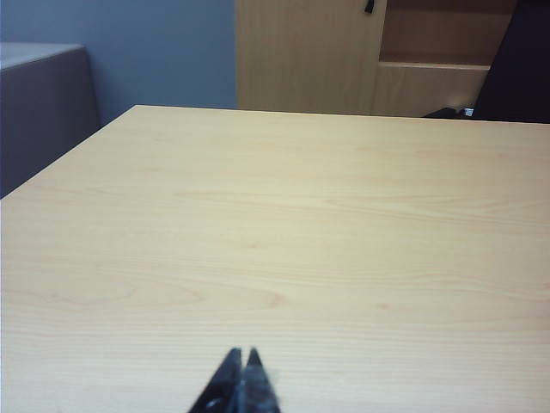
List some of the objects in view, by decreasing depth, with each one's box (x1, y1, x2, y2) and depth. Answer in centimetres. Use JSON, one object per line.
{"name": "wooden cabinet", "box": [235, 0, 516, 116], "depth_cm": 171.3}
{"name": "black chair", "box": [425, 0, 550, 123], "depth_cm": 136.5}

